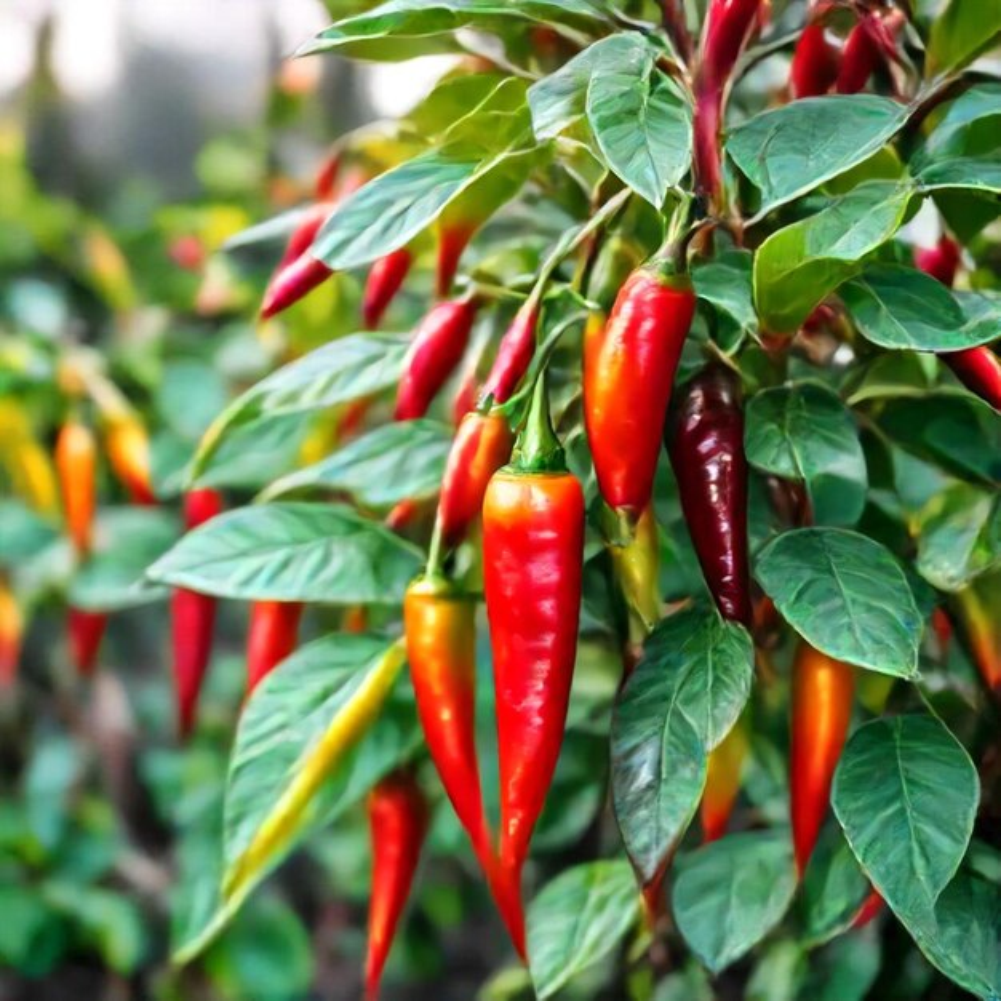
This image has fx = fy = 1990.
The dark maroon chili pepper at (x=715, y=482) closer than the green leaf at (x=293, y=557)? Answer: yes
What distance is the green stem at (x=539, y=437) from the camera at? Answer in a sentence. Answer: The distance from the camera to the green stem at (x=539, y=437) is 12.7in.
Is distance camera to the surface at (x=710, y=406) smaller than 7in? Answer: no
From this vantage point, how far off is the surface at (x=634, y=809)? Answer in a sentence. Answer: In this image, the depth of the surface at (x=634, y=809) is roughly 12.3in.
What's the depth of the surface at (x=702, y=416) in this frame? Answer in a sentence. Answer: The distance between the lens and the surface at (x=702, y=416) is 13.2in.
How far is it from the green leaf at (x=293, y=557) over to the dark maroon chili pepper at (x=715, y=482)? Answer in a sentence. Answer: A straight line from the green leaf at (x=293, y=557) to the dark maroon chili pepper at (x=715, y=482) would be 3.7in long.
